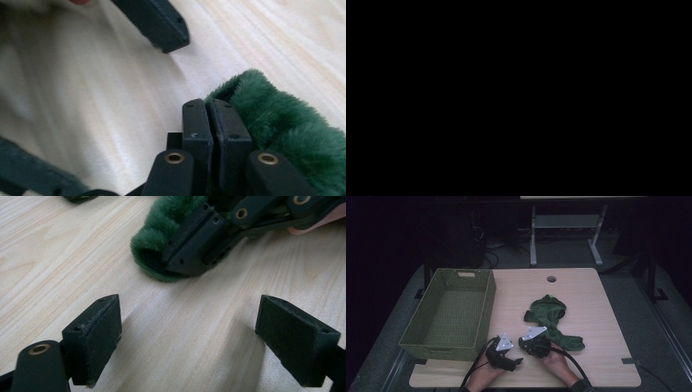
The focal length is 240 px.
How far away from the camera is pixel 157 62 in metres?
0.135

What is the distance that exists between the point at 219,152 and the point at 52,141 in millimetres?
86

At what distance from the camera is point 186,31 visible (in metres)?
0.121

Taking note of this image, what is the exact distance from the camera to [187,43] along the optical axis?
0.401ft

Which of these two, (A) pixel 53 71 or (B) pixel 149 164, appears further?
(A) pixel 53 71

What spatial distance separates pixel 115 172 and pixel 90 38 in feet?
0.267

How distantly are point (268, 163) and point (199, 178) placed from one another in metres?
0.019

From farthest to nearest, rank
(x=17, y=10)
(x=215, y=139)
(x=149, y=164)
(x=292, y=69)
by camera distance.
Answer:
(x=17, y=10) > (x=292, y=69) > (x=149, y=164) > (x=215, y=139)

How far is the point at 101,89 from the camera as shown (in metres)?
0.128

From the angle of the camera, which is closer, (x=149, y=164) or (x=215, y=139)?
(x=215, y=139)

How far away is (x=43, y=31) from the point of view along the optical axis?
5.87 inches

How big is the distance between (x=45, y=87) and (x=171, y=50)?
0.231ft

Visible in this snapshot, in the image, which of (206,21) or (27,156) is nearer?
(27,156)

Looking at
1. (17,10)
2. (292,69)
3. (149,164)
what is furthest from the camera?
(17,10)

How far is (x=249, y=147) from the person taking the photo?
0.064 metres

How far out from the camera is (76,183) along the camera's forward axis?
85 millimetres

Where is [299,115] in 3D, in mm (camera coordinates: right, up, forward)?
(40, -5, 75)

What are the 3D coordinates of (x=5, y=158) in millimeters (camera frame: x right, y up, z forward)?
(-52, -19, 76)

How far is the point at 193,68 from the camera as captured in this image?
132 mm

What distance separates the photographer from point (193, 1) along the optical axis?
157 millimetres

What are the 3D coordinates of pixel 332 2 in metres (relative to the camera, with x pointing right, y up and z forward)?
(0.103, 0.062, 0.152)
